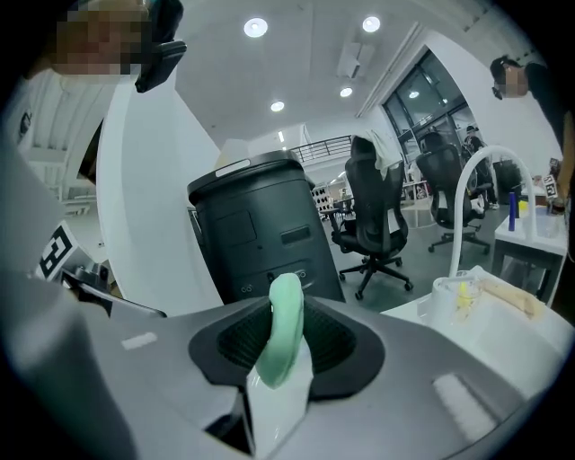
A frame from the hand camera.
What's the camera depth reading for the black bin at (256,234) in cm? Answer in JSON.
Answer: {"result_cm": 50.7}
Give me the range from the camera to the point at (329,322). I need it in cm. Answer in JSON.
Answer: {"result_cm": 7.3}
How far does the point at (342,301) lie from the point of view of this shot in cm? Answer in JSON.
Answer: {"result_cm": 60.6}
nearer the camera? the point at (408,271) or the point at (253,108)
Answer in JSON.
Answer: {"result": "point at (408,271)"}
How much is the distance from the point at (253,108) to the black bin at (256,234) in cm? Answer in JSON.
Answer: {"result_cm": 592.4}
